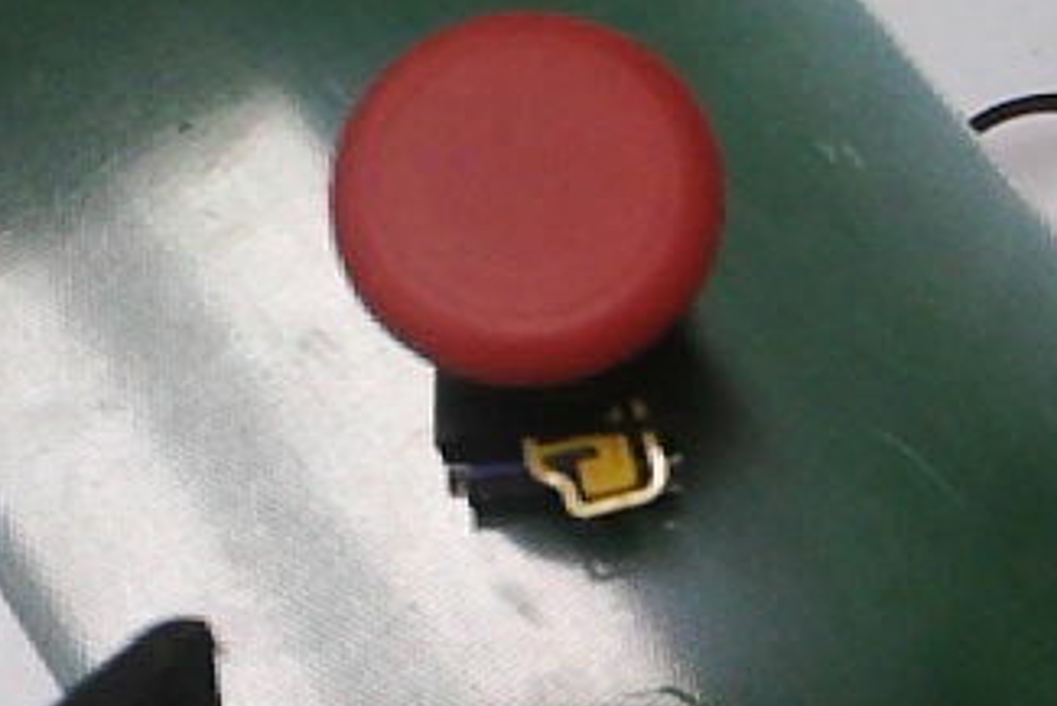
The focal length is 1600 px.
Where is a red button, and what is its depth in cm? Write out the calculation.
Position in the image: (528, 164)
Edge pixels: (333, 198), (723, 198)
Size in the image = 723 - 333 = 390 px
Real size: about 3.9 cm
Depth = focal length * real size / size in the image = 1600 * 3.9 / 390 = 16.0 cm
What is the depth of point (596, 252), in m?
0.159
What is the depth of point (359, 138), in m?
0.162
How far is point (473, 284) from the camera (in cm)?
15.8
